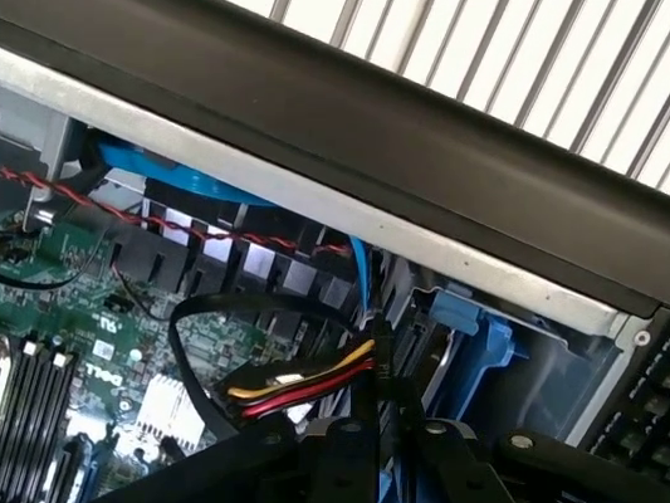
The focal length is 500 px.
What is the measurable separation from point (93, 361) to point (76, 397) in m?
0.03

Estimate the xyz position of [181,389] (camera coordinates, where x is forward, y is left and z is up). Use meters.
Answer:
(0.335, 0.104, -0.093)

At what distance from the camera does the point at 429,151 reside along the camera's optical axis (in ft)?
0.48

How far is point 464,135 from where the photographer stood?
14.6 centimetres

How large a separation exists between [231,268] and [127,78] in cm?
11.1

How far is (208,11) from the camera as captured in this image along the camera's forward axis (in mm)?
144

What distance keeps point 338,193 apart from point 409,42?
0.19 m

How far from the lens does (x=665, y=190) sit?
30.9 centimetres

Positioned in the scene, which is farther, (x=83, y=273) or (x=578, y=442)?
(x=83, y=273)

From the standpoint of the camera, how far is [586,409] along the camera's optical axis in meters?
0.16

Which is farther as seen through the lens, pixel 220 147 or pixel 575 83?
pixel 575 83

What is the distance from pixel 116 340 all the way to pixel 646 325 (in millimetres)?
312

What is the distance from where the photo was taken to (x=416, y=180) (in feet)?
0.48

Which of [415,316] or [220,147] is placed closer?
[220,147]

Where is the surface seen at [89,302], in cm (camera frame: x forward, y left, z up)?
(33.3, 16.4, -3.4)

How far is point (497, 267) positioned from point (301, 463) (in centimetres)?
8.6

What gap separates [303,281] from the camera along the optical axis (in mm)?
235

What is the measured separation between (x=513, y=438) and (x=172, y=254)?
0.598ft

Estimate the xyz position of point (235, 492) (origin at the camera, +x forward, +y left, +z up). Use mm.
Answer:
(90, 18, -44)

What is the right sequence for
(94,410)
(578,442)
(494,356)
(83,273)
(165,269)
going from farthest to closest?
1. (94,410)
2. (83,273)
3. (165,269)
4. (494,356)
5. (578,442)

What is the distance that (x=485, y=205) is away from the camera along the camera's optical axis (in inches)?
5.78

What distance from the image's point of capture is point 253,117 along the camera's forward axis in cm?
14.5

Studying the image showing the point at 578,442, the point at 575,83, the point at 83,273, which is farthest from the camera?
the point at 83,273
